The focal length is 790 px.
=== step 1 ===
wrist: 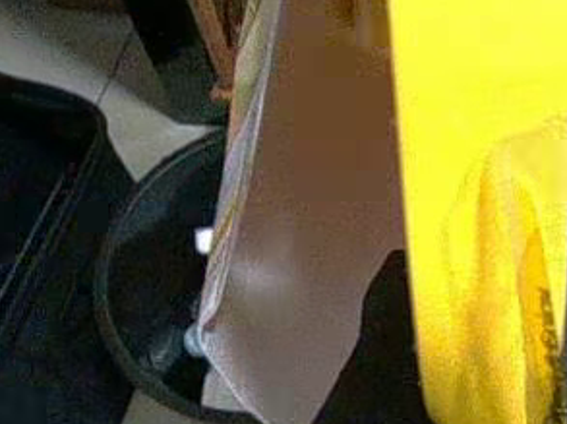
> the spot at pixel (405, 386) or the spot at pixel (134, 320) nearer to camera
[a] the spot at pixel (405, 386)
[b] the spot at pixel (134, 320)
a
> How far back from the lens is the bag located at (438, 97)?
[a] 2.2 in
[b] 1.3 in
a
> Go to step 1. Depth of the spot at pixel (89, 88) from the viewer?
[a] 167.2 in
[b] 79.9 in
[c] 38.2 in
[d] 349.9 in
c
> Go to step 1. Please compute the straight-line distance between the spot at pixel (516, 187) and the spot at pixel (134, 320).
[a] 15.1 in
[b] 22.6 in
b
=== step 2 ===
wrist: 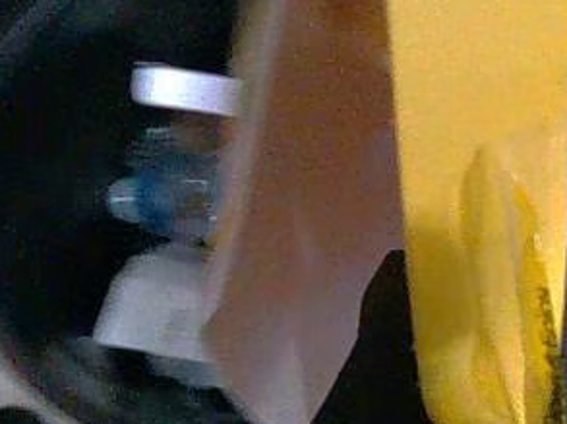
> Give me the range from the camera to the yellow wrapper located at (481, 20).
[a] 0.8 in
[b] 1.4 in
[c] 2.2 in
c
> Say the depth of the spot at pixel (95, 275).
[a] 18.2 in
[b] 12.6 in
a
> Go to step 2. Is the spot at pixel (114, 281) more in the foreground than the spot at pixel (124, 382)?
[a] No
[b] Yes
a
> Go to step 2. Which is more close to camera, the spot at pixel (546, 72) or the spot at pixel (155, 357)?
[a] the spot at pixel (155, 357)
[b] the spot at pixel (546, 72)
b
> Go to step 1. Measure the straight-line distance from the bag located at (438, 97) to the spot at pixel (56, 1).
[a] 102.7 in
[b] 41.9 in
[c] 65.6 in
b
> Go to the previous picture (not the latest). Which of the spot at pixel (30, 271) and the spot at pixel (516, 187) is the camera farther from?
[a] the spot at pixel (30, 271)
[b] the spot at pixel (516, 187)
a
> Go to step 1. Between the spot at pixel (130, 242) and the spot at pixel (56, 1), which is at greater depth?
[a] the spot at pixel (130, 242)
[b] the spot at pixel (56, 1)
b
